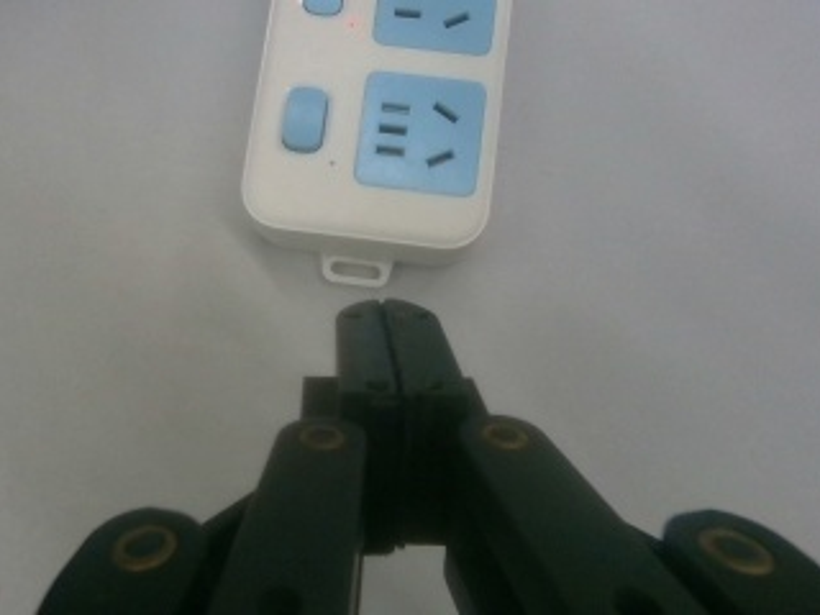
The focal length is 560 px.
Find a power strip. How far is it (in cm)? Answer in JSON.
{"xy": [367, 172], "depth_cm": 15.8}
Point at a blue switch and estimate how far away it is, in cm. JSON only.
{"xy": [308, 101], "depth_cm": 16.1}
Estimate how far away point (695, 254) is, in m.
0.182
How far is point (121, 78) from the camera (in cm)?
19.5
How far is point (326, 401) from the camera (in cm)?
8.8
